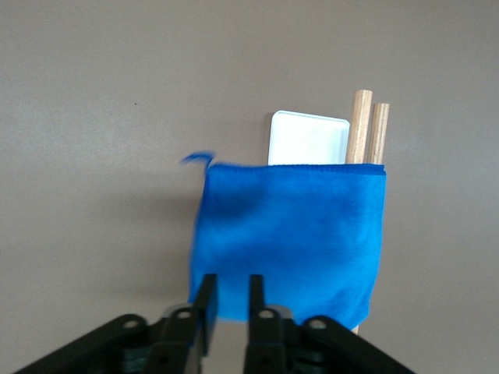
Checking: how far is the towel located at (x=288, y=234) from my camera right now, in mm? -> 173mm
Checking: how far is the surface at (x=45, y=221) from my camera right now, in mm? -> 314mm
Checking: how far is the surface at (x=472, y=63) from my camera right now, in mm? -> 452mm
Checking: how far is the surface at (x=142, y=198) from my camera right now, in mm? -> 339mm
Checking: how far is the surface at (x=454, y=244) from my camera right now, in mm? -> 464mm
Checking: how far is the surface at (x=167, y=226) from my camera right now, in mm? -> 348mm
